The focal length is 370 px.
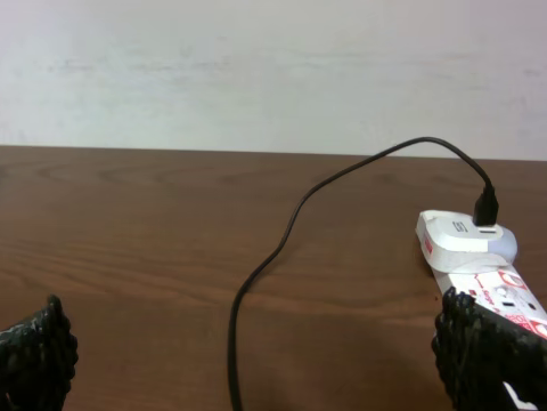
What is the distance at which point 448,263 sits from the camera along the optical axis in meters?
0.33

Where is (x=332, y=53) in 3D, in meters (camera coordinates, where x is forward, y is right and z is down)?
(0.537, 0.083, -0.219)

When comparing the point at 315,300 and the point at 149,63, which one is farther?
the point at 149,63

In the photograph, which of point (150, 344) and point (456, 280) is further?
point (456, 280)

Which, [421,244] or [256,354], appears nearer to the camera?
[256,354]

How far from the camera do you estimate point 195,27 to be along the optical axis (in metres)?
0.53

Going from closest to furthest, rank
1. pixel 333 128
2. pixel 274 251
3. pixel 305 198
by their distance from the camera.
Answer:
1. pixel 274 251
2. pixel 305 198
3. pixel 333 128

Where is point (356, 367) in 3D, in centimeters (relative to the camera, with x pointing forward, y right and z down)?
(27.7, 6.0, 11.9)

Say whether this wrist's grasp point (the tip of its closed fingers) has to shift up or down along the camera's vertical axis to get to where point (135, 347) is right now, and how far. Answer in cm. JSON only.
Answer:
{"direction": "down", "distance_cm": 8.0}

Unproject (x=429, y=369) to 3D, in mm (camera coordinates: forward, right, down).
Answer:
(275, 112, 118)

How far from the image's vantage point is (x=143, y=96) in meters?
0.59

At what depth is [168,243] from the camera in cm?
40.8

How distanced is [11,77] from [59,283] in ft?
1.47

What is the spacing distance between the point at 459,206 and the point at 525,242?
82 millimetres

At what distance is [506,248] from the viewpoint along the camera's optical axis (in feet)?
1.04

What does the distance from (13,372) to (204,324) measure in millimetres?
250

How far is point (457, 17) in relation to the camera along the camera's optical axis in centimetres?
50.1

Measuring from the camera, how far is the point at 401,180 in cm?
52.5

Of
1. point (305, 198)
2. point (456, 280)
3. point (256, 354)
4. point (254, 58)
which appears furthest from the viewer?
point (254, 58)

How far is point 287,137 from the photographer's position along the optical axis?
2.002ft

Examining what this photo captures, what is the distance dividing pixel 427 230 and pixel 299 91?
313 mm

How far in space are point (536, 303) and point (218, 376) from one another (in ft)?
0.84

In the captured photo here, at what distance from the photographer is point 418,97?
559mm

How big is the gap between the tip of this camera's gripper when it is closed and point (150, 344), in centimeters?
23.3

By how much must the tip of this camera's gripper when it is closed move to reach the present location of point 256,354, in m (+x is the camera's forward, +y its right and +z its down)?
(0.191, -0.006, 0.081)

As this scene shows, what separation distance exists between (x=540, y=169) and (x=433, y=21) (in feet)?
0.85

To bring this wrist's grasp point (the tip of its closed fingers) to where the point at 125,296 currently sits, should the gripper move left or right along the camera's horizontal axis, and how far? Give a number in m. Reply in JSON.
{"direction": "left", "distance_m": 0.132}
